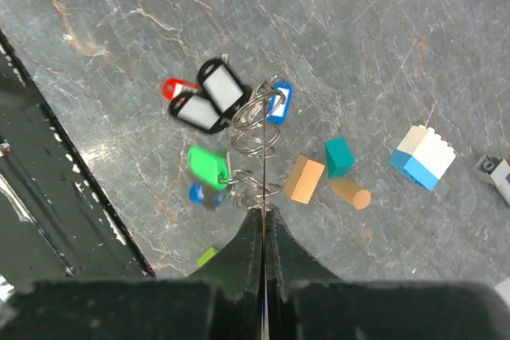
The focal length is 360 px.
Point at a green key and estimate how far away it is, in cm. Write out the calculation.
Location: (207, 164)
Endpoints: (201, 179), (215, 154)
Apparent size = sqrt((215 - 201)^2 + (179 - 154)^2) = 29 px
Real size: about 3.2 cm
Depth = focal length * real size / apparent size = 360 * 3.2 / 29 = 39.7 cm
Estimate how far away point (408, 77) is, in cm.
43.9
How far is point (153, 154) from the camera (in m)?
0.360
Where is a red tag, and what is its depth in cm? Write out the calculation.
Location: (173, 85)
Endpoints: (162, 92), (191, 82)
Apparent size = sqrt((191 - 162)^2 + (92 - 82)^2) = 31 px
Real size: about 2.9 cm
Depth = focal length * real size / apparent size = 360 * 2.9 / 31 = 33.7 cm
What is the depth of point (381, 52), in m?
0.414
